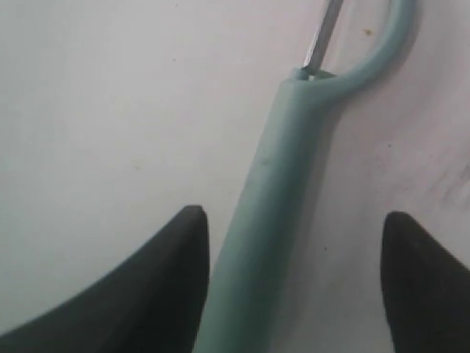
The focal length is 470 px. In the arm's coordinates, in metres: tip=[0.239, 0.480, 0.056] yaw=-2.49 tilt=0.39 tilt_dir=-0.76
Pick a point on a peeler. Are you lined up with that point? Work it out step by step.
Peeler: at (276, 199)
Going straight down, the gripper lands at: (299, 220)
Error right in the picture ~ -0.007 m
Error up in the picture ~ 0.008 m
Picture right, in the arm's axes = (cos(yaw), sin(yaw)) = (cos(-2.49), sin(-2.49)) = (-0.795, -0.606)
Picture up, in the arm's axes = (-sin(yaw), cos(yaw)) = (0.606, -0.795)
Move = error right * picture right + error up * picture up = -0.007 * (-0.795, -0.606) + 0.008 * (0.606, -0.795) = (0.010, -0.002) m
New position = tip + move = (0.239, 0.480) + (0.010, -0.002) = (0.249, 0.478) m
Length of the move = sqrt(0.010**2 + (-0.002)**2) = 0.010 m
Lined up (within 0.02 m)? 0.010 < 0.02, so yes
